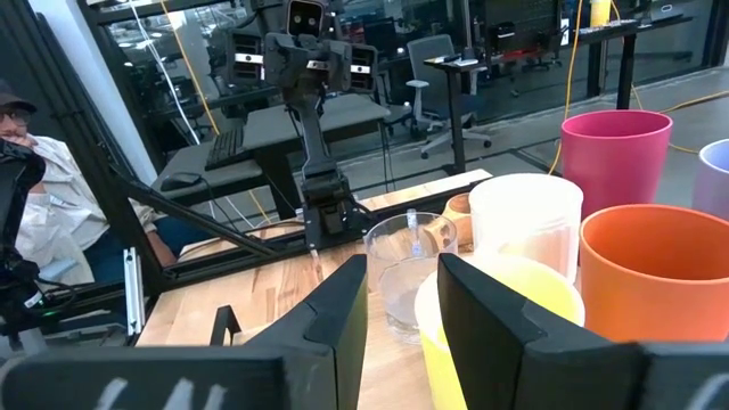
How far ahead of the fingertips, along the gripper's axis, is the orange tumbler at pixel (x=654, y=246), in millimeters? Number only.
113
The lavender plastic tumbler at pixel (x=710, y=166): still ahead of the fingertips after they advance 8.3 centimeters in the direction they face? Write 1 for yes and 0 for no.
1
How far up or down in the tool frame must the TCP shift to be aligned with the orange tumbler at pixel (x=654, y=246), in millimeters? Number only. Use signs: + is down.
51
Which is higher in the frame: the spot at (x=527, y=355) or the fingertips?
the fingertips
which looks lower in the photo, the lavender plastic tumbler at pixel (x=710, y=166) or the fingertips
the fingertips
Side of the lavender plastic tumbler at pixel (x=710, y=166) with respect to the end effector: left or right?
right
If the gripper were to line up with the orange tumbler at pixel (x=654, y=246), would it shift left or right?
right
